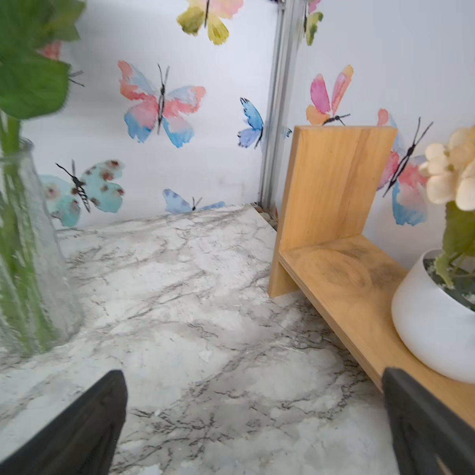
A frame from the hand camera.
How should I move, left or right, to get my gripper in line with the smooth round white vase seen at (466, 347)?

Pretty sure it's right.

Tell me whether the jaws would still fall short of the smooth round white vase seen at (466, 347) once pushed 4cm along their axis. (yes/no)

Yes.

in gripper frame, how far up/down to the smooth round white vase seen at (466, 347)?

The gripper should go 7.5cm down.

